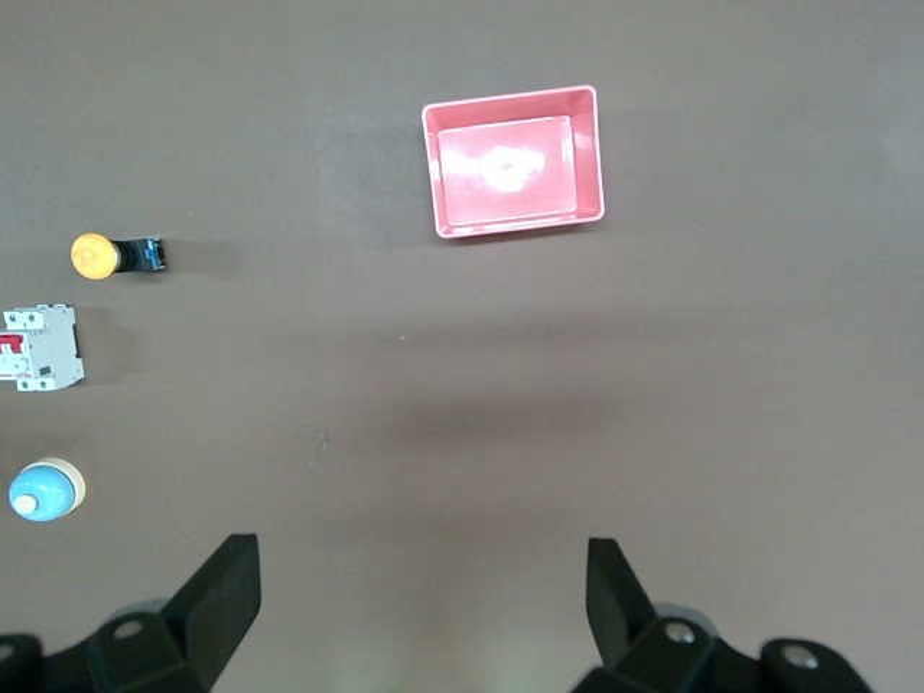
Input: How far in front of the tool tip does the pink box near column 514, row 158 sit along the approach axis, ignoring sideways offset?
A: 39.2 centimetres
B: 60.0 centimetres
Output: A
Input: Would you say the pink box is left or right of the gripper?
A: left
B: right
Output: B
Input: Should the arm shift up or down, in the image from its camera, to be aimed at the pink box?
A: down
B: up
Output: B
